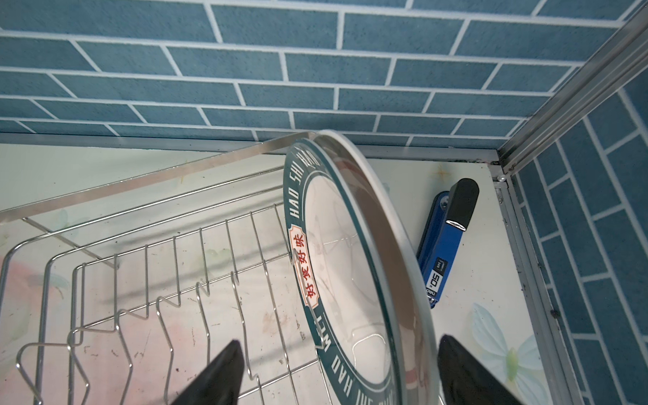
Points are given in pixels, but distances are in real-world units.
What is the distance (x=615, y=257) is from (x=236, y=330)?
1.441ft

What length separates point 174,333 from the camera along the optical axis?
27.5cm

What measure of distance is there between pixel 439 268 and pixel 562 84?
0.277 m

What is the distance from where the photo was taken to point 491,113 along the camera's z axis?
34.3 cm

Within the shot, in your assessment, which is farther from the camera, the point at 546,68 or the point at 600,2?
the point at 546,68

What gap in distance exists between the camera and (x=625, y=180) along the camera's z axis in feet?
0.824

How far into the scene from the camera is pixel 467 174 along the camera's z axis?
1.195ft

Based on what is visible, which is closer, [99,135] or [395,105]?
[395,105]

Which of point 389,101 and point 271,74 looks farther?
point 389,101

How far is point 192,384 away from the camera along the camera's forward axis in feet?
0.240

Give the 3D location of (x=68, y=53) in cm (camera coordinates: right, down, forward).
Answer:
(-28.0, -15.2, 29.2)

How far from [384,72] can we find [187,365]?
0.380 metres

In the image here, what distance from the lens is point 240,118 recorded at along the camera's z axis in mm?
368

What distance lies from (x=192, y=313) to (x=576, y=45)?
0.512m

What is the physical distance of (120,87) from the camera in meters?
0.329

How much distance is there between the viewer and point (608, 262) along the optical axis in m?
0.262

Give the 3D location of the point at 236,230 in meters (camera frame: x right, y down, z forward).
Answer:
(-0.112, 0.035, 0.324)
